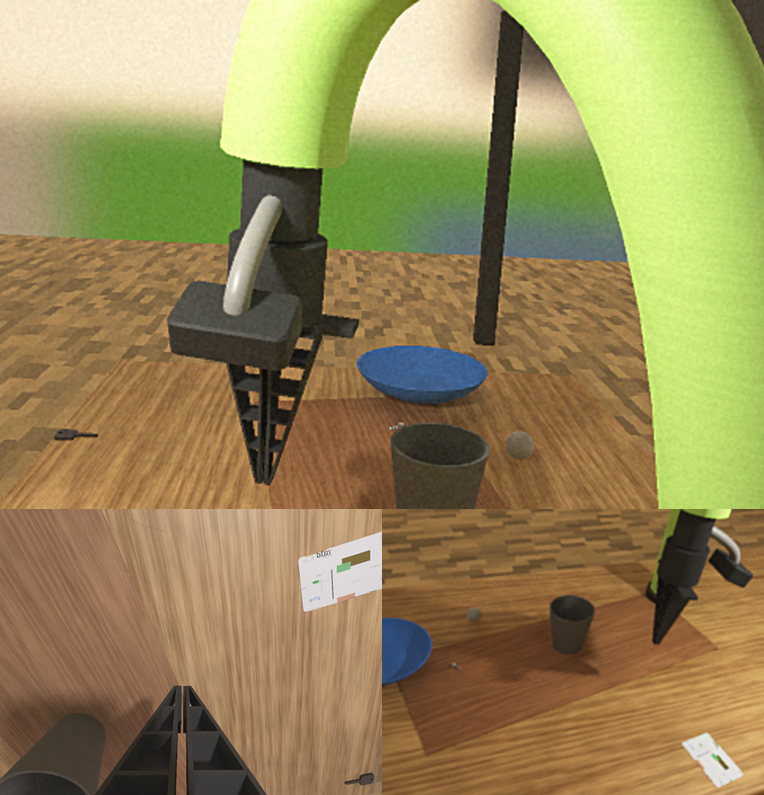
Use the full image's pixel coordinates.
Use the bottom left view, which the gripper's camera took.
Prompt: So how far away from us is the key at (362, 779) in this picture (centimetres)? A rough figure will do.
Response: 34 centimetres.

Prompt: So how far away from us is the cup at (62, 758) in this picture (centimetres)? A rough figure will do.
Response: 20 centimetres.

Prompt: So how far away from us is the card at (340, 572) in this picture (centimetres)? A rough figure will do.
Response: 22 centimetres.

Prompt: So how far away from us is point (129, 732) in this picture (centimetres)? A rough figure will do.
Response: 28 centimetres.

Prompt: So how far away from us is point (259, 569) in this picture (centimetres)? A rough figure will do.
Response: 22 centimetres.

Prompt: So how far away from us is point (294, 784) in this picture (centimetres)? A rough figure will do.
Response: 34 centimetres.

